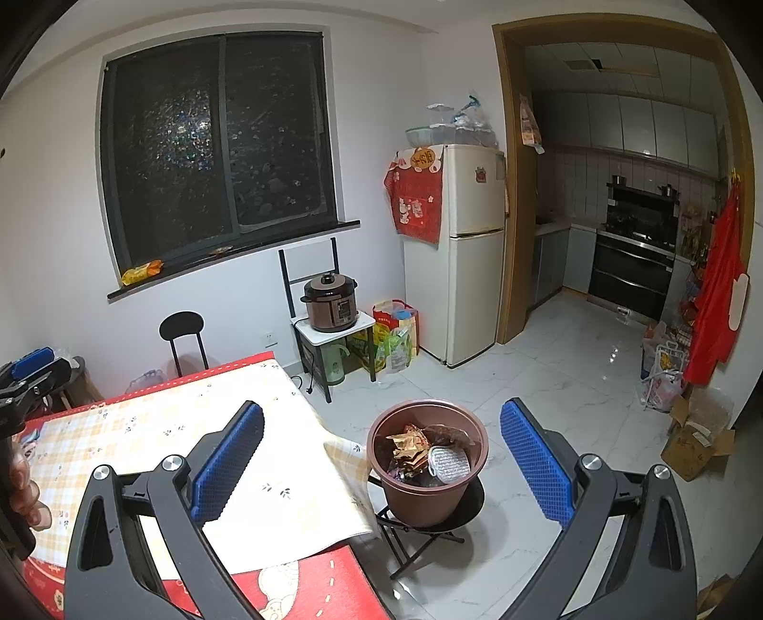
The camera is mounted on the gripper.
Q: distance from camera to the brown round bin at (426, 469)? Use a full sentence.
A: The distance between the lens and the brown round bin at (426, 469) is 21.5 in.
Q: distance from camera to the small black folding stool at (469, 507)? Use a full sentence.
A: The distance between the lens and the small black folding stool at (469, 507) is 25.8 in.
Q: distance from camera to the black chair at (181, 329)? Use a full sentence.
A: The distance between the lens and the black chair at (181, 329) is 45.3 in.
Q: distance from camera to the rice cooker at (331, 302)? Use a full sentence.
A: The distance between the lens and the rice cooker at (331, 302) is 58.0 in.
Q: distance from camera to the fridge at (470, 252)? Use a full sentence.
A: The distance between the lens and the fridge at (470, 252) is 62.6 in.
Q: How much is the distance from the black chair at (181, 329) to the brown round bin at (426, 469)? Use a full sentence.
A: The distance separating the black chair at (181, 329) and the brown round bin at (426, 469) is roughly 47.9 in.
